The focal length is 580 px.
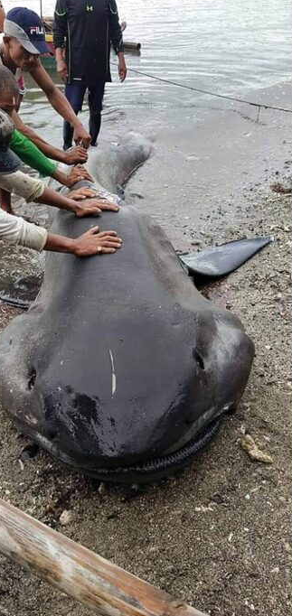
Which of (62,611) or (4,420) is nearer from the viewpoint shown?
(62,611)

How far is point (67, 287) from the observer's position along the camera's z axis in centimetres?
332

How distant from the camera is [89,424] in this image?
2616mm

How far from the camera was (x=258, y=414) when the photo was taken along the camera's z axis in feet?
11.7

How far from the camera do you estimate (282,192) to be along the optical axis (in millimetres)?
7070

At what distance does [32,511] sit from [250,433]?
134cm

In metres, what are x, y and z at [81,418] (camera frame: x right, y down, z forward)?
(-0.29, 0.51, 2.65)

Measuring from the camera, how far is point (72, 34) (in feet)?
23.5

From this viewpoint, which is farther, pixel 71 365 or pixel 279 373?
pixel 279 373

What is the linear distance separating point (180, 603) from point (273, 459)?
148cm

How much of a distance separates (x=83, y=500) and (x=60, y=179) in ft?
8.35

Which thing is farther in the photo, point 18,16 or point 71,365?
point 18,16

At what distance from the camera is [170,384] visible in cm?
267

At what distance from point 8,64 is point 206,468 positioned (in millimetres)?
3672

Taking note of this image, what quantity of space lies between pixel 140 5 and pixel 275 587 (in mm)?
23994

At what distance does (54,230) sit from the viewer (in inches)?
162

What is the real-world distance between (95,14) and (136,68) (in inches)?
275

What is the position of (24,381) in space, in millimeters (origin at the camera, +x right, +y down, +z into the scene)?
(-651, 396, 3098)

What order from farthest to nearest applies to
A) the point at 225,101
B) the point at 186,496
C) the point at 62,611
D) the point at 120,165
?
the point at 225,101, the point at 120,165, the point at 186,496, the point at 62,611

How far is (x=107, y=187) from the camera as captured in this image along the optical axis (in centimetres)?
591

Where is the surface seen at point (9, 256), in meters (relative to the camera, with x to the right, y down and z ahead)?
(-1.36, -0.51, 5.77)

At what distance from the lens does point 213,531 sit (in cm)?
286

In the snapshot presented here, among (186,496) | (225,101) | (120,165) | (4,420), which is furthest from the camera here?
(225,101)
